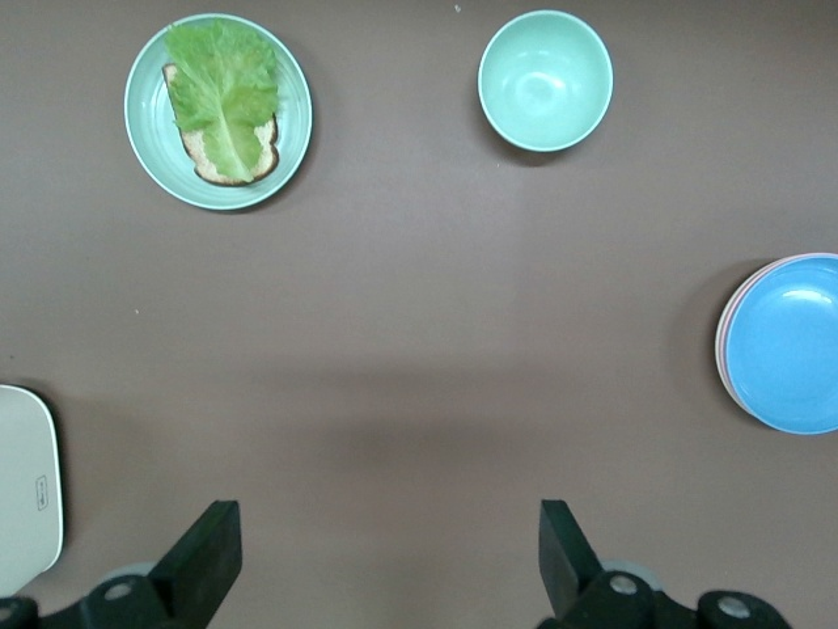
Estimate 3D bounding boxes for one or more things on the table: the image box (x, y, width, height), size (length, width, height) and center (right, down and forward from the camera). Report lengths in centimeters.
- green bowl: [478, 10, 135, 142]; [13.3, 13.2, 3.9]; [12.9, -24.2, 53.3] cm
- green bowl: [124, 13, 189, 198]; [20.1, 19.8, 1.7]; [-21.6, -21.7, 55.1] cm

